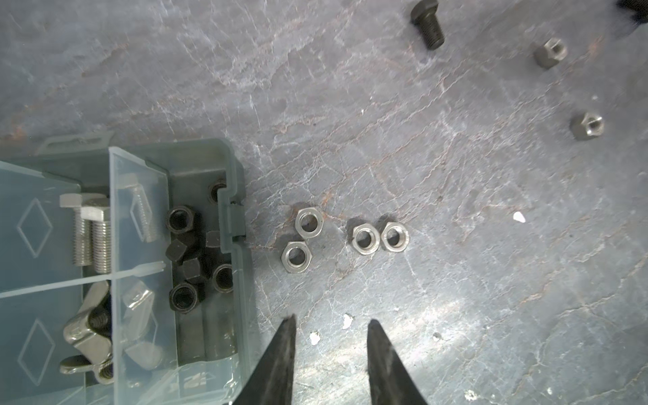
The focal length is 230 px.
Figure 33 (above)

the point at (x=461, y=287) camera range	20.7cm
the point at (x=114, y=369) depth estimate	12.1cm
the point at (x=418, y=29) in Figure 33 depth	23.6cm
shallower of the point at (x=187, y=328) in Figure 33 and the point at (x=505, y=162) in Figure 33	the point at (x=187, y=328) in Figure 33
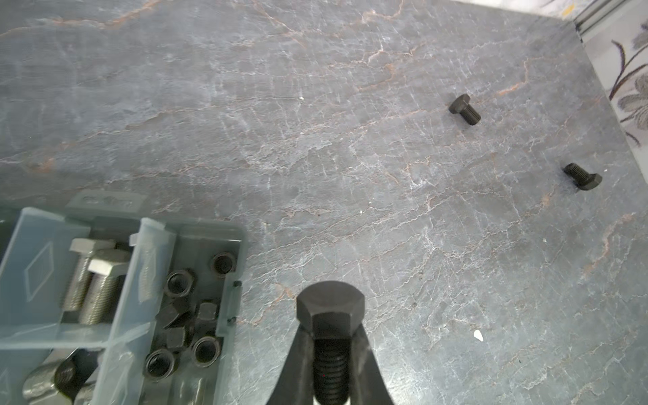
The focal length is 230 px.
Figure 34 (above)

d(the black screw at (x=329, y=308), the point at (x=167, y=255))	17.6cm
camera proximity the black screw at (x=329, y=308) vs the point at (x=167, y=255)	the black screw at (x=329, y=308)
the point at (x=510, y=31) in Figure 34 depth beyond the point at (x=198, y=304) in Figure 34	22.7cm
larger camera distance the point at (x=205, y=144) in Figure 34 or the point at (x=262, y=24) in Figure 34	the point at (x=262, y=24) in Figure 34
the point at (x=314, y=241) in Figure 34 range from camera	23.3cm
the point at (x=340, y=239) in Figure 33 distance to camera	20.1cm
